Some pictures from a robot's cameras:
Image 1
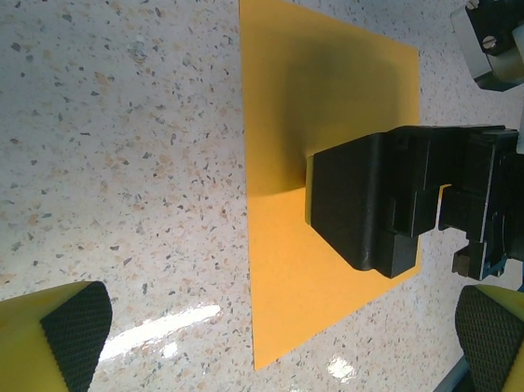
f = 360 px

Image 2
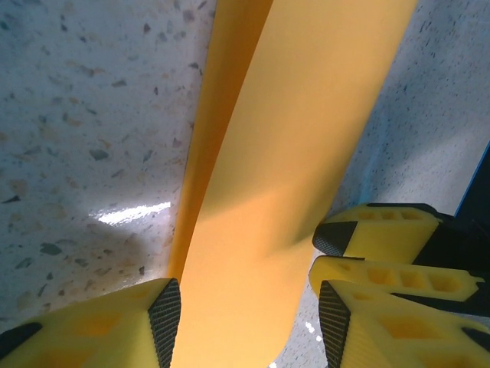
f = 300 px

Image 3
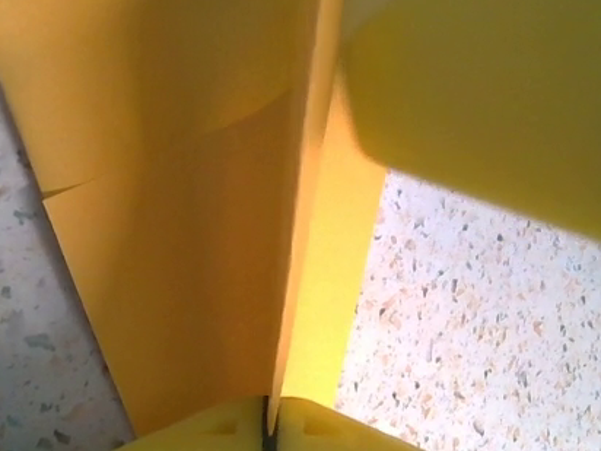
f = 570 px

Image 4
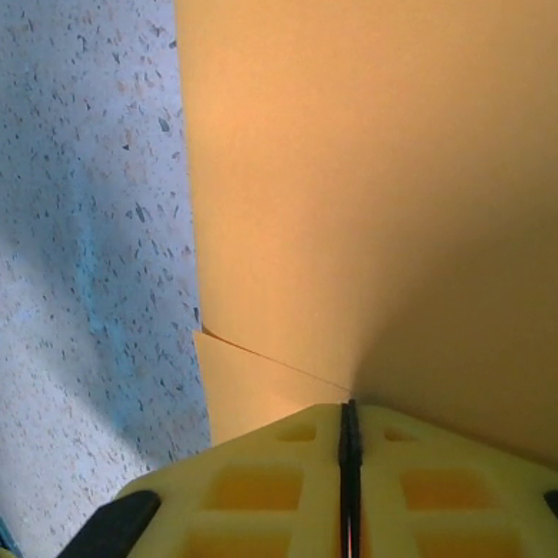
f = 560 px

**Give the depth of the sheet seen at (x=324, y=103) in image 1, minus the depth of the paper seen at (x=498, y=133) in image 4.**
6.2 inches

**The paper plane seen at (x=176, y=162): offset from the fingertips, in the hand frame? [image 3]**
Left 0.6 inches; up 1.5 inches; forward 0.8 inches

